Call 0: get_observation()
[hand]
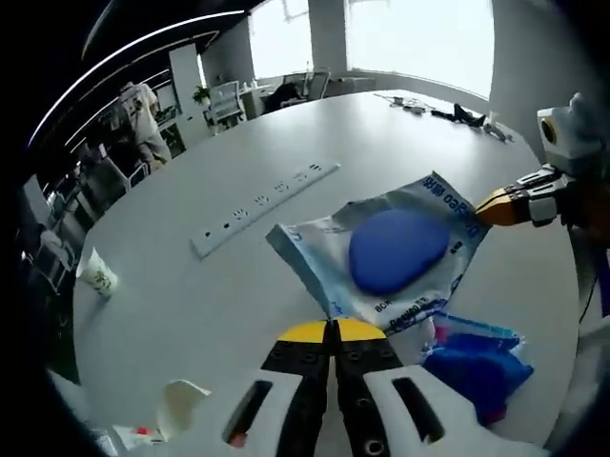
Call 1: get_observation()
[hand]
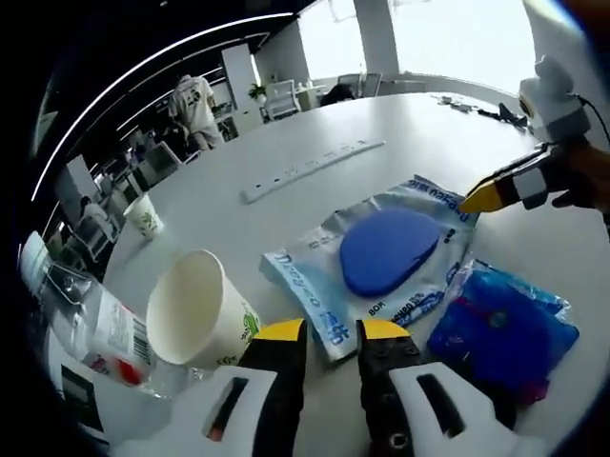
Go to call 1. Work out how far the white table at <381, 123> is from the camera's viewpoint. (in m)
~0.481 m
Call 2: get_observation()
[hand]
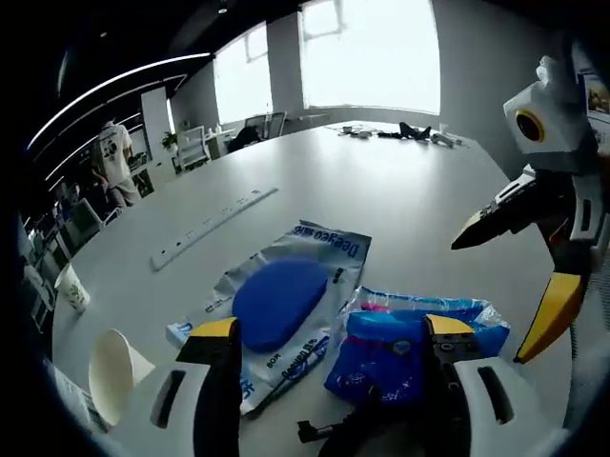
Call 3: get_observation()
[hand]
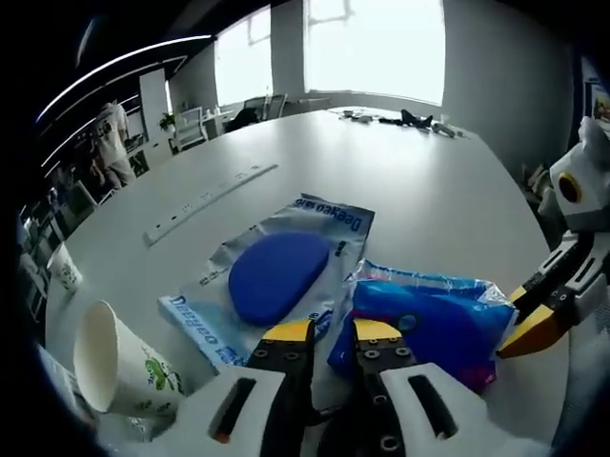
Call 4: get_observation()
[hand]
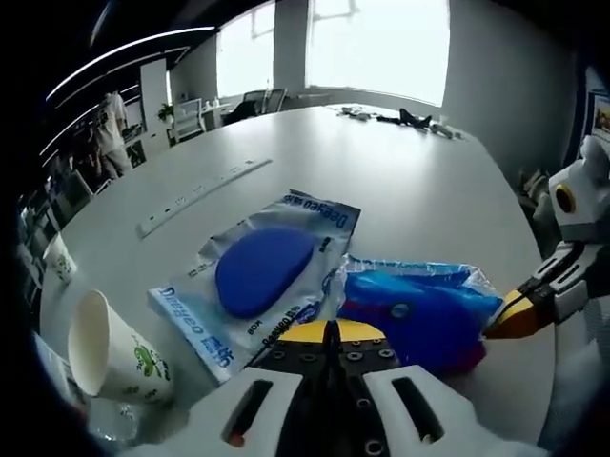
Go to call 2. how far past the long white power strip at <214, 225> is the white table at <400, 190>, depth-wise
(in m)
~0.059 m
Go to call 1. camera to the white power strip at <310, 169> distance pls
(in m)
~0.333 m
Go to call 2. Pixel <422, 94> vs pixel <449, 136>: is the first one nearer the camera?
no
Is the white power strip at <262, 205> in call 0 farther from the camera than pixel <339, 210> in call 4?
yes
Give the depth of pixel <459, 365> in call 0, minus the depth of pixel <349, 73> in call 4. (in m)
-1.720 m
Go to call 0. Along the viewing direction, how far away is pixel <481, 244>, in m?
~0.227 m
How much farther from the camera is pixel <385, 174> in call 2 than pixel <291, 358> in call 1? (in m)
0.382 m
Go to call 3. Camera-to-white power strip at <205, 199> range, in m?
~0.300 m
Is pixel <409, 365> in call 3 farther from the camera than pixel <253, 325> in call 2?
no
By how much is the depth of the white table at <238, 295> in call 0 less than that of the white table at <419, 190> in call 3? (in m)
0.105 m
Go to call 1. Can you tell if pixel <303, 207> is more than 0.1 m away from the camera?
yes
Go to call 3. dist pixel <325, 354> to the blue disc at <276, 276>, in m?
~0.077 m
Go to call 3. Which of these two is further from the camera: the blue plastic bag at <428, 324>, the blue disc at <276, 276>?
the blue disc
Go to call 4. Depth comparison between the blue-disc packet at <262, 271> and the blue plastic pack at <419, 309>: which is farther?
the blue-disc packet
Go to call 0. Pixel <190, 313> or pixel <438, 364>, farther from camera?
pixel <190, 313>
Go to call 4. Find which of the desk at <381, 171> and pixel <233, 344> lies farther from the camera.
the desk at <381, 171>
